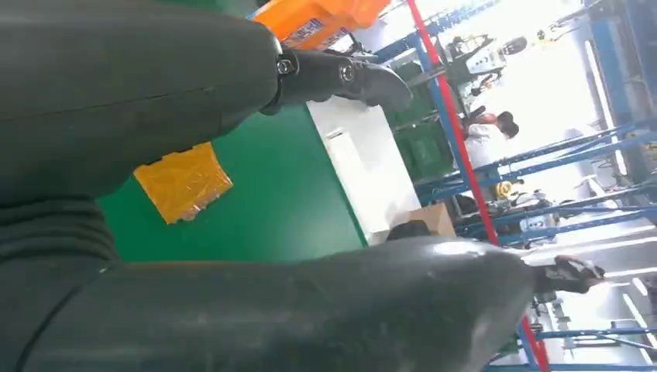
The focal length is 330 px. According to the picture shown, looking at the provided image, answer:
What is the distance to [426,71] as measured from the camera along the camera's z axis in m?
2.404

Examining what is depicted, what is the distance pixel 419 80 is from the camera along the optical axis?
2.447 m

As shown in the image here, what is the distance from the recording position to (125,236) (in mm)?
352

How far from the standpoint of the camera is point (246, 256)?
1.619ft
